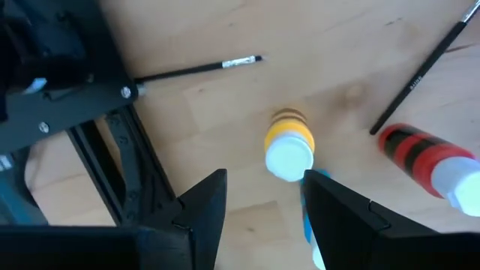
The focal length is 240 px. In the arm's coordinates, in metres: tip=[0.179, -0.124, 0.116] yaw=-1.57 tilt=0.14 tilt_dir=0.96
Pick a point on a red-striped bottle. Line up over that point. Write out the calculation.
Red-striped bottle: pixel (440, 165)
Where the gripper would land: (266, 155)
Gap right in the picture: about 0.104 m
Gap up in the picture: about -0.007 m
Picture right, in the arm's axes = (cos(yaw), sin(yaw)) = (cos(-1.57), sin(-1.57)) = (0.001, -1.000)
Picture up, in the arm's axes = (-sin(yaw), cos(yaw)) = (1.000, 0.001)
Move = gap right * picture right + gap up * picture up = 0.104 * (0.001, -1.000) + (-0.007) * (1.000, 0.001) = (-0.007, -0.104) m
Goal = tip + move = (0.179, -0.124) + (-0.007, -0.104) = (0.172, -0.228) m
Distance to move = sqrt((-0.007)^2 + (-0.104)^2) = 0.104 m
Lined up before the move (within 0.02 m)? 0.104 >= 0.02, so no
